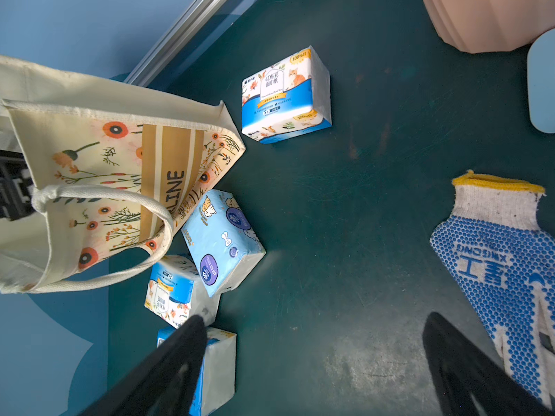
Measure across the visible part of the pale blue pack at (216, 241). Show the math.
Physical span ≈ 10.9 cm
Edge pixels: (192, 256), (249, 223)
Apparent span = √((249 − 192)² + (256 − 223)²) = 66 px
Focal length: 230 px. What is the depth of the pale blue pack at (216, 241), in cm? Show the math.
Distance = focal length × physical span / apparent span = 230 × 10.9 / 66 = 38.0 cm
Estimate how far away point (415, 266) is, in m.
0.282
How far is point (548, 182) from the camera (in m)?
0.232
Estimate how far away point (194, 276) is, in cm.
39.9
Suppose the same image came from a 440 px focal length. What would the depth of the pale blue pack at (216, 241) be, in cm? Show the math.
Distance = focal length × physical span / apparent span = 440 × 10.9 / 66 = 72.7 cm
